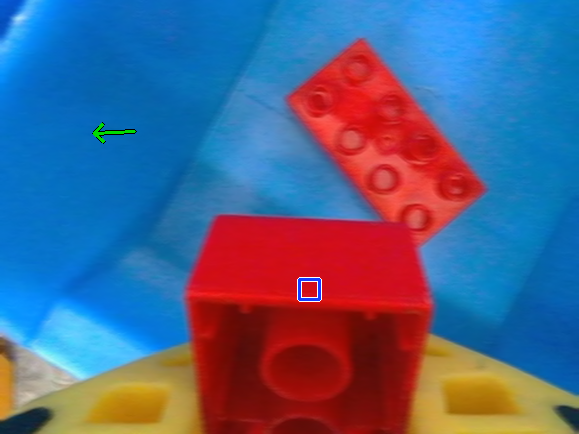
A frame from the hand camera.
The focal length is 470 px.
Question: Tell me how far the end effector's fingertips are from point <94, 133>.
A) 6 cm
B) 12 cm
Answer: A

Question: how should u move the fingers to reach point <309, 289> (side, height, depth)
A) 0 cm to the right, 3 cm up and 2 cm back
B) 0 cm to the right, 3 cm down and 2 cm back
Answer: A

